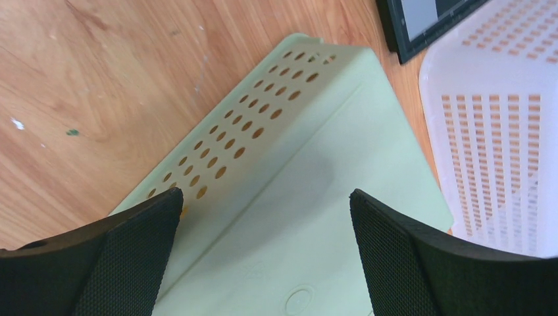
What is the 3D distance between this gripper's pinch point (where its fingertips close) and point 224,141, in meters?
0.04

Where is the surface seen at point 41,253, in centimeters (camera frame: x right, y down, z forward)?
(-5.2, 2.1, 6.2)

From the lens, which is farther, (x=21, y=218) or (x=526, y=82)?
(x=526, y=82)

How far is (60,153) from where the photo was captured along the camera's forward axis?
0.563 feet

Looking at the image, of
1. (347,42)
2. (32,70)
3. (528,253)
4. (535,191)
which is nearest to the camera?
(32,70)

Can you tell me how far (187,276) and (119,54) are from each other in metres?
0.14

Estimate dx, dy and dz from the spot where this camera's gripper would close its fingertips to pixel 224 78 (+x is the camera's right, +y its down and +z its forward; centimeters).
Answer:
(-3.1, -7.5, 5.2)

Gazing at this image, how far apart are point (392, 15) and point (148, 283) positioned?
24.6cm

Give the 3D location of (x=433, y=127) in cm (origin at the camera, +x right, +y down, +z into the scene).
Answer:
(17.7, -3.3, 31.8)

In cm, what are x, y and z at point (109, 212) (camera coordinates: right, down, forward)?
(-11.6, 3.9, 19.6)

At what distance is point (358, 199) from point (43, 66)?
18.3 centimetres

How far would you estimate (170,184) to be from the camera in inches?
6.65

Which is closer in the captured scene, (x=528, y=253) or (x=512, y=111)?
(x=512, y=111)

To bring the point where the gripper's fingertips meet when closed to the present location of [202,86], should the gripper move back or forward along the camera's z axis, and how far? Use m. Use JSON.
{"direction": "forward", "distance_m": 0.048}

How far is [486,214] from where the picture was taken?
36.2 centimetres

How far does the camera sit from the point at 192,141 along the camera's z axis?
19.4 centimetres

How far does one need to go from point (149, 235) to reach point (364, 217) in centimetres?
8.9

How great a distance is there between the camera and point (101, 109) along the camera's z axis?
0.571 feet

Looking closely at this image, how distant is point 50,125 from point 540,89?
1.182ft

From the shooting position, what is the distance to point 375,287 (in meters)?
0.11

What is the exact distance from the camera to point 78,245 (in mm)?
72

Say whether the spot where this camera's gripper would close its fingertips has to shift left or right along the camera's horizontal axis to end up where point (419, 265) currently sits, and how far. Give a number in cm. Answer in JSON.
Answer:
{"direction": "right", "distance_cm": 4.5}

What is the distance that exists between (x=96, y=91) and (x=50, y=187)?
0.07 metres

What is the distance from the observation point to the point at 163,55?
180mm

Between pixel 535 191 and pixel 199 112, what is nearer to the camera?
pixel 199 112

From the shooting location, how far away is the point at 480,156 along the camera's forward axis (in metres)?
0.31

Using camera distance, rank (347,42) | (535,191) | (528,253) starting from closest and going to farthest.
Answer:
(347,42) < (535,191) < (528,253)
